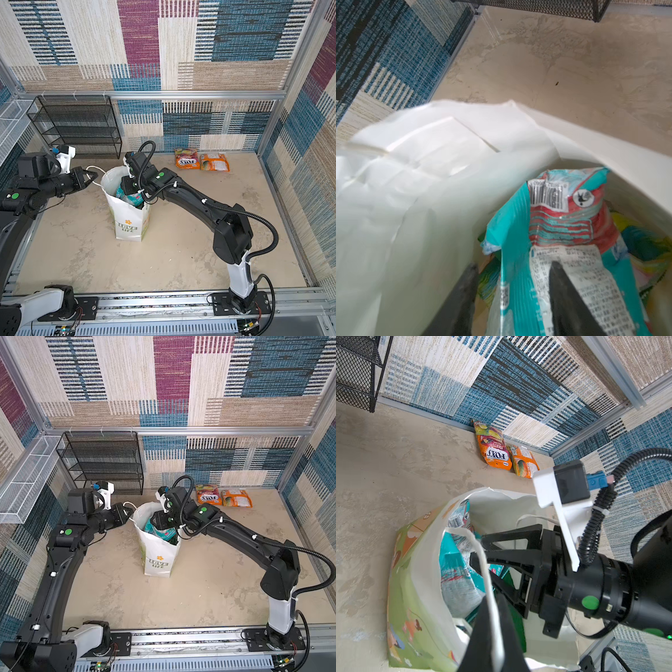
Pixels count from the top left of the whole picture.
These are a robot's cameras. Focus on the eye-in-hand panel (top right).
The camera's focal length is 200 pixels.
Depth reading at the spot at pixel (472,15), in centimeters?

Roughly 55.8 centimetres.

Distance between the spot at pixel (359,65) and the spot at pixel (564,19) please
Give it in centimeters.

~44.0 centimetres

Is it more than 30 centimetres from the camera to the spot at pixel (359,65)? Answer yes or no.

yes

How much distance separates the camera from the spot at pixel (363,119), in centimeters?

It's roughly 48.2 centimetres from the lens.

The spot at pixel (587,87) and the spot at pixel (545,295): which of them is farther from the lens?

The spot at pixel (587,87) is deeper.

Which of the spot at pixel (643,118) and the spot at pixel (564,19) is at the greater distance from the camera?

The spot at pixel (564,19) lies farther out.

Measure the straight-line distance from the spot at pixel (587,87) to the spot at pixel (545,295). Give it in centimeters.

Around 31.5 centimetres.

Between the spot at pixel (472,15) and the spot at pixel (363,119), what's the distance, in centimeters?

About 39.2 centimetres, straight-line.

